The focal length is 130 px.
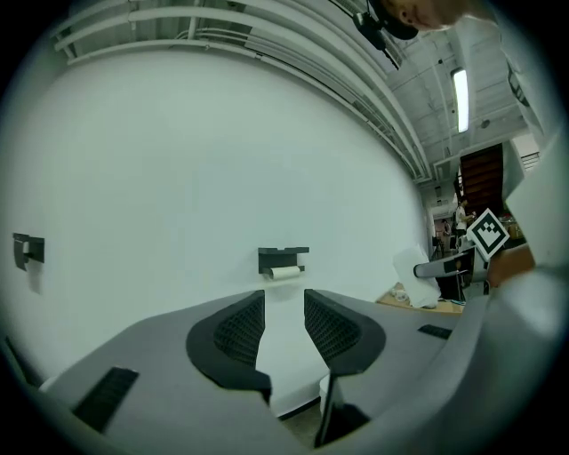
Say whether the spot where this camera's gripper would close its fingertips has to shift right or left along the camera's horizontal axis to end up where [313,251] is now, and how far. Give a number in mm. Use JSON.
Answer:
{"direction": "right", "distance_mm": 128}

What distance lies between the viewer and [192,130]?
0.440 metres

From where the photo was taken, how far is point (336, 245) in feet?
2.401

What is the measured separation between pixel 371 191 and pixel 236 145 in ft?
3.686

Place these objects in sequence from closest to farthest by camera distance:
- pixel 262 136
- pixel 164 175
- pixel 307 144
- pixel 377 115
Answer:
1. pixel 164 175
2. pixel 262 136
3. pixel 307 144
4. pixel 377 115

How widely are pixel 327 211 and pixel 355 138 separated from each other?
3.288 feet

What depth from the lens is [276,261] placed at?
537 mm

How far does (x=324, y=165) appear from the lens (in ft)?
2.574

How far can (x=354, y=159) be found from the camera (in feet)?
3.308

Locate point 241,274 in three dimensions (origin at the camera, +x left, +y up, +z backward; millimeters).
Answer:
(165, -181, -470)

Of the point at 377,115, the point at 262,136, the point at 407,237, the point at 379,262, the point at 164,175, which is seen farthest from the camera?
the point at 407,237

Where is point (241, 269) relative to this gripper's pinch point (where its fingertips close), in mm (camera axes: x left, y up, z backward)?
(173, -111, -362)

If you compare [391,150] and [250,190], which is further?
[391,150]

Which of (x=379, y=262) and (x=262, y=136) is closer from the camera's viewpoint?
(x=262, y=136)

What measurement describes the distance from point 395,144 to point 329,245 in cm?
241.3

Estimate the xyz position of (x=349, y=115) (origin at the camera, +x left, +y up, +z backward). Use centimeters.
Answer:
(-74.9, 129.7, -121.7)

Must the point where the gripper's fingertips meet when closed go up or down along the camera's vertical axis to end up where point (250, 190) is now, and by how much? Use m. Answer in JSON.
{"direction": "up", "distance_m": 0.198}

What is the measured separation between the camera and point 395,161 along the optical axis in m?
1.828

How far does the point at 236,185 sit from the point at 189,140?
0.289 metres

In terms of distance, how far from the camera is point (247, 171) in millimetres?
540

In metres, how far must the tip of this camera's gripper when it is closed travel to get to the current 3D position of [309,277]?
0.553

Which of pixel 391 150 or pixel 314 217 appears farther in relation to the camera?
pixel 391 150

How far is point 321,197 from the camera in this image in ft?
2.381

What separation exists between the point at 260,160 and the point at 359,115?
1.475 m

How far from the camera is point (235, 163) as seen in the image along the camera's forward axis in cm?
51.8

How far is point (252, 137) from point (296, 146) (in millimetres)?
255

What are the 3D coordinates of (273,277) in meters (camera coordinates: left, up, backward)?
(0.043, -0.180, -0.445)
